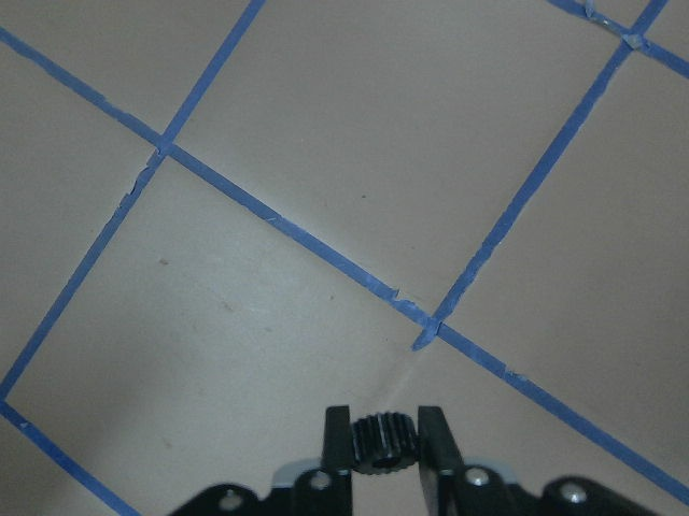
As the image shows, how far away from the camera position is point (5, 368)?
0.387 metres

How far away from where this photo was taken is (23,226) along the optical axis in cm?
39.3

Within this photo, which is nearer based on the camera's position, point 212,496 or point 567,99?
point 212,496

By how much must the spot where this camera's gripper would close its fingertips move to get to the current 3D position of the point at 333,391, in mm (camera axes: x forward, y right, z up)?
(194, -21, -37)

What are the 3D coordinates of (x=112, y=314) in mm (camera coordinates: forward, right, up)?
(379, -177, -43)

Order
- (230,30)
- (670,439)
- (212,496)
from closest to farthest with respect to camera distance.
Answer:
(212,496) → (670,439) → (230,30)

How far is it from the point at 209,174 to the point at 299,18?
13.5cm

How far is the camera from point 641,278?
0.333m

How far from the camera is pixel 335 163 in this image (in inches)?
14.35

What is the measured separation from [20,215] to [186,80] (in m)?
0.170

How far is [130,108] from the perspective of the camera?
388mm

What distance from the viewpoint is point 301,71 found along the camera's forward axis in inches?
14.65

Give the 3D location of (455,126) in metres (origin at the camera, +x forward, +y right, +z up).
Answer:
(0.355, 0.077, 0.093)

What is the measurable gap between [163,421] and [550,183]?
325mm

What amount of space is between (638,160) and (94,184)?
0.396 meters

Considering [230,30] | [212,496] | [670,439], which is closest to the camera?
[212,496]

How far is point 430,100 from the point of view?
0.358 metres

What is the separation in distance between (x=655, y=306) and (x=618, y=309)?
23mm

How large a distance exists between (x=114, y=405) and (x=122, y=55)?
0.271 m

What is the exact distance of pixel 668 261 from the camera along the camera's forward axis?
331mm

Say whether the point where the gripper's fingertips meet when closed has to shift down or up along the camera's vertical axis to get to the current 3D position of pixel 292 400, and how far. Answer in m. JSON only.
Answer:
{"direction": "down", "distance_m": 0.044}

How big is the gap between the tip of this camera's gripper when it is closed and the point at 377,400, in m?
0.194

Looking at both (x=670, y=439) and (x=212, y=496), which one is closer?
(x=212, y=496)

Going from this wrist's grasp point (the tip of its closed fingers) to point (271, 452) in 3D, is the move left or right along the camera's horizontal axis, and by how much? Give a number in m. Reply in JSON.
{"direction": "left", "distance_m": 0.065}

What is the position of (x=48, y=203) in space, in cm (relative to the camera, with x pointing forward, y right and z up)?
(39.1, -23.3, 4.3)

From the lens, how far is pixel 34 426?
0.380m

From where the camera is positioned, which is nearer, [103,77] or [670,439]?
[670,439]
